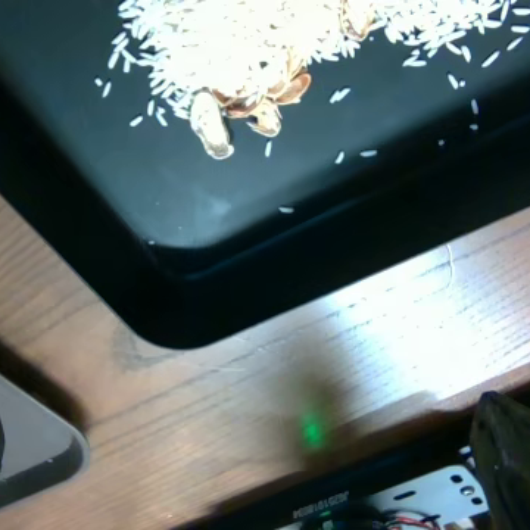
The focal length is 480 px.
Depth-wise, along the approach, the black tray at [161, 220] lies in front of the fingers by 0.136 m.
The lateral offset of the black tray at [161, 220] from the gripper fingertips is 0.031 m to the left.
